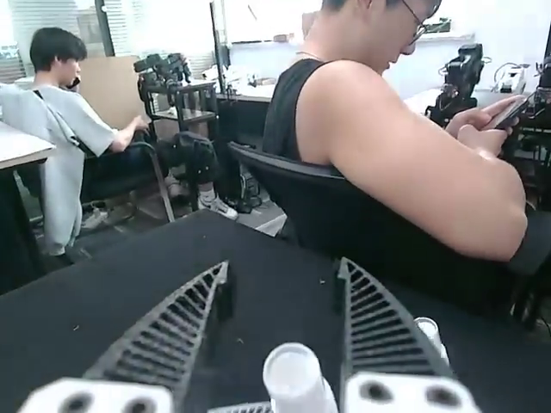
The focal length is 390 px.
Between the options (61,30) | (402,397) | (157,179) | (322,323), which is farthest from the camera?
(157,179)

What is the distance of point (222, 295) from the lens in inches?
4.48

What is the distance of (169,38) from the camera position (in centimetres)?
288.2

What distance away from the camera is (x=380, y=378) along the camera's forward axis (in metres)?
0.08

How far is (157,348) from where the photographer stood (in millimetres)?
90

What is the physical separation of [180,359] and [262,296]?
41.9cm

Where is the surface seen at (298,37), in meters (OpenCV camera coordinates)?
(0.189, -1.115, 2.642)

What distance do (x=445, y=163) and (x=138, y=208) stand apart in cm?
225.9

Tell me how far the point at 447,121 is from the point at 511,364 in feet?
3.04

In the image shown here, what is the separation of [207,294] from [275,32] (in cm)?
290.6

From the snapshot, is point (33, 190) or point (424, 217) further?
point (33, 190)

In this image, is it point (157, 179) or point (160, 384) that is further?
point (157, 179)

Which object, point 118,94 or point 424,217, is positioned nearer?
point 424,217

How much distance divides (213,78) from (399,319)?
254.3cm

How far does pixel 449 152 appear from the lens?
0.46 m

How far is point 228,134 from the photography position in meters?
2.44

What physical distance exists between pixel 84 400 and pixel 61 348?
441 mm

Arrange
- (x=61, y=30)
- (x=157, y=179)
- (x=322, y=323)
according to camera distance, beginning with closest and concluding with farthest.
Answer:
(x=322, y=323), (x=61, y=30), (x=157, y=179)

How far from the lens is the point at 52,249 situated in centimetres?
184.5

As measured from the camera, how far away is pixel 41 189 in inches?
69.42

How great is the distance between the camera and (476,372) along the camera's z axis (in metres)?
0.38

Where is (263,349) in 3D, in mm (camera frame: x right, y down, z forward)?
(-8, 159, 421)

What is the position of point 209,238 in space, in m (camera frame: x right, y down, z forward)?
(-0.099, 0.059, 0.635)
